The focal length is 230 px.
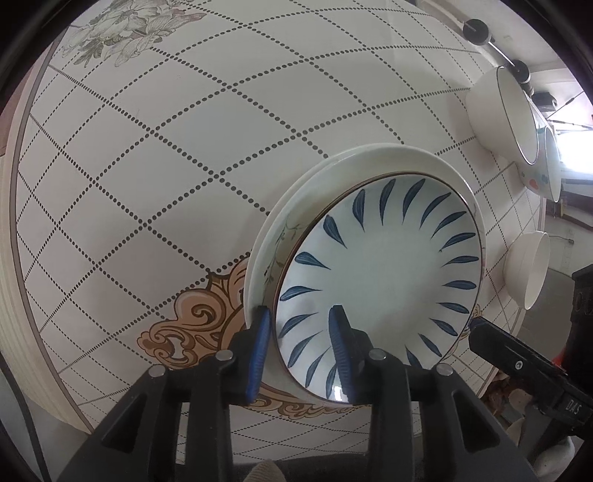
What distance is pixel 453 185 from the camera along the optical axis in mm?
124

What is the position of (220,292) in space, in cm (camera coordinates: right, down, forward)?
(-5.6, 2.9, 15.5)

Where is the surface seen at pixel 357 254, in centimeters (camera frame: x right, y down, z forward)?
(3.9, 0.1, 14.5)

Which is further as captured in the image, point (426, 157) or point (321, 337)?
point (321, 337)

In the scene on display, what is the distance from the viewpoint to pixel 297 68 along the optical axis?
126 millimetres

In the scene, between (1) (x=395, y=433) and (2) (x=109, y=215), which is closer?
(1) (x=395, y=433)

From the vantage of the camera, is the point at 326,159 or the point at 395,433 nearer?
the point at 395,433

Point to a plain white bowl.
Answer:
(530, 270)

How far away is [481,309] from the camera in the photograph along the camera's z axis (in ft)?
0.766

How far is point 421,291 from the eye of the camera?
167 millimetres

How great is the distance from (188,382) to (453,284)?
0.201 m

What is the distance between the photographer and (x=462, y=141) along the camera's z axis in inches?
6.58

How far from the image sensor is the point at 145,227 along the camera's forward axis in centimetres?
13.3

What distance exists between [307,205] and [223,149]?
7.3 cm

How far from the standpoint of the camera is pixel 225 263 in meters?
0.151

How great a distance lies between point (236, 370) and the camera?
0.072 metres

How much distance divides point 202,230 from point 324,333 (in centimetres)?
11.0

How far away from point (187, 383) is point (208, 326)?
0.102 m

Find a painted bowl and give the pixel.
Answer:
(541, 174)

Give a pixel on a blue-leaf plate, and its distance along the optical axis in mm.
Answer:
[381,282], 157 mm

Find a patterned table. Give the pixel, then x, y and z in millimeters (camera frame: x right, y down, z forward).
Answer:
(166, 167), at (-88, -58, 127)
